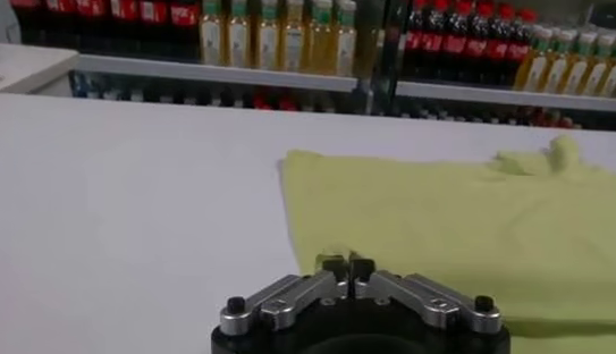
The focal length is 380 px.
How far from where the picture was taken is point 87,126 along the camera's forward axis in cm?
44.4

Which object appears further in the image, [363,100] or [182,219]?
[363,100]

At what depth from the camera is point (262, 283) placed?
0.262m

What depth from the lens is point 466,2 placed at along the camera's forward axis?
103.6 centimetres

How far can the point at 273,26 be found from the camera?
0.983 metres

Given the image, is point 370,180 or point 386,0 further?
point 386,0

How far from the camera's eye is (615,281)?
11.51 inches

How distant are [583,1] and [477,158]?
1362 millimetres

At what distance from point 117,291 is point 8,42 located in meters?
1.003

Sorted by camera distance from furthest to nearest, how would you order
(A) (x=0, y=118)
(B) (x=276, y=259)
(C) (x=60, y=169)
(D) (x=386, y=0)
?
(D) (x=386, y=0)
(A) (x=0, y=118)
(C) (x=60, y=169)
(B) (x=276, y=259)

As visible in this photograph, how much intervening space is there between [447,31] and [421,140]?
691mm

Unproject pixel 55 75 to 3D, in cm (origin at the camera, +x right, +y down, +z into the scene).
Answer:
(-43.6, -17.5, 65.9)

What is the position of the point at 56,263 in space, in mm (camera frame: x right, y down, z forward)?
(-169, 58, 258)

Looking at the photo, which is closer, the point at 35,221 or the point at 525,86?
the point at 35,221

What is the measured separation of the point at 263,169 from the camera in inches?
15.82

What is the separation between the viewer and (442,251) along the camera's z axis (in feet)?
1.012

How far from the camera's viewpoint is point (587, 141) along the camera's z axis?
602 millimetres

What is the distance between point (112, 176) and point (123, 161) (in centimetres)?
2.9

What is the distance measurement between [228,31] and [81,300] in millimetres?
871

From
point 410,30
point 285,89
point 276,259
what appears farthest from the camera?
point 285,89

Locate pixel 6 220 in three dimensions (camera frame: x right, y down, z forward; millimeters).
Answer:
(-227, 33, 290)

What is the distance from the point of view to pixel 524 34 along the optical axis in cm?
107.8

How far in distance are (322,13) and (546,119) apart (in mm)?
918
